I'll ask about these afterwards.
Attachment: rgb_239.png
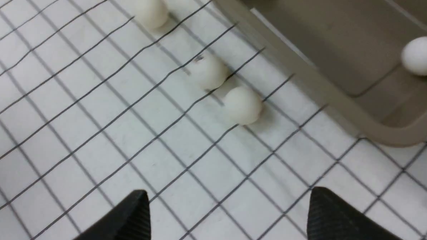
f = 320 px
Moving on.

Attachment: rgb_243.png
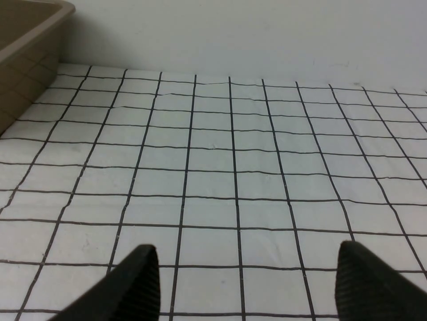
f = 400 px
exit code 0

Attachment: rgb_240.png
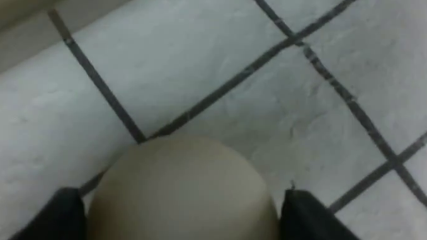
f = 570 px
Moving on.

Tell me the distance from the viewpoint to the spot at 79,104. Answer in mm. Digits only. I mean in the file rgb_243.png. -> 490
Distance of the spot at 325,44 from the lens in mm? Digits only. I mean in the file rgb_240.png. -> 152
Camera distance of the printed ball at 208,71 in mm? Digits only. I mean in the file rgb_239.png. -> 333
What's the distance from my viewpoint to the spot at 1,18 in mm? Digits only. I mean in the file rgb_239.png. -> 426
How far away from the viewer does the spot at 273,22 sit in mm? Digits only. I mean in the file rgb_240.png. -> 153
